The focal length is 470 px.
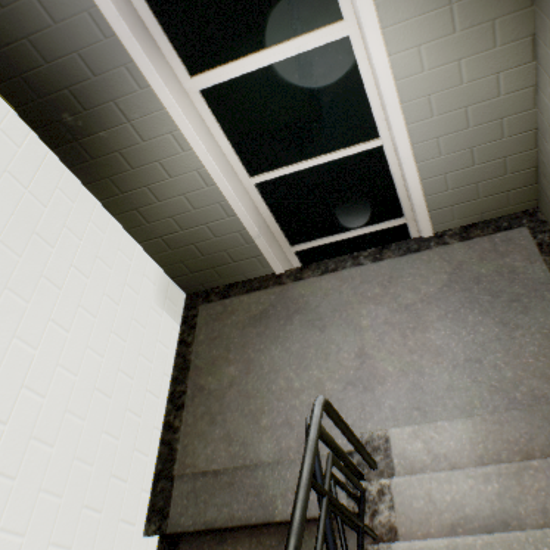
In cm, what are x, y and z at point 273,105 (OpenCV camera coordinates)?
(-1, -112, 298)

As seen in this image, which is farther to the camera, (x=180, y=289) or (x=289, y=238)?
(x=180, y=289)

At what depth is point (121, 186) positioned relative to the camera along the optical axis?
3.33 meters

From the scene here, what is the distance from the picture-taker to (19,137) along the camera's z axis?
2.85 m

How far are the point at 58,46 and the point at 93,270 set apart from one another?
1.44m

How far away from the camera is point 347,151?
324 cm

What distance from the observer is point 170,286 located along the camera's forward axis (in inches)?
163

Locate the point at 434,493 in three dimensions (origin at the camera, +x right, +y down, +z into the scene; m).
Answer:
(0.77, 1.02, 2.39)

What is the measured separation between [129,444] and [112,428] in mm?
192

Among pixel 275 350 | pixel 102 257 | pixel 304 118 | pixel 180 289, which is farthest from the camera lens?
pixel 180 289

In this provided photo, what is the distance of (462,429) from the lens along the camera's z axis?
2.65 metres

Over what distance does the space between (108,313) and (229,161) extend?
134 centimetres

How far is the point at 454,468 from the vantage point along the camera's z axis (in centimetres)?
257

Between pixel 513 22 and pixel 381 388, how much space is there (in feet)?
7.54

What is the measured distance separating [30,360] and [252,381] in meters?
1.50

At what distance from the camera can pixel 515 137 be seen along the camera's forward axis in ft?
9.61

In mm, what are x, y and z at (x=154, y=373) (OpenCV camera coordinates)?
(-896, 708, 3690)

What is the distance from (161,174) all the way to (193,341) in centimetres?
145

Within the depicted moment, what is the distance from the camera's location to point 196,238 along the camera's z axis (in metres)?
3.75

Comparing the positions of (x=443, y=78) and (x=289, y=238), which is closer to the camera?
(x=443, y=78)

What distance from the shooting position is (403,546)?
217cm

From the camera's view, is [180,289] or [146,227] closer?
[146,227]

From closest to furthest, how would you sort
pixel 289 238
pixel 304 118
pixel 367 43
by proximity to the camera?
pixel 367 43 < pixel 304 118 < pixel 289 238
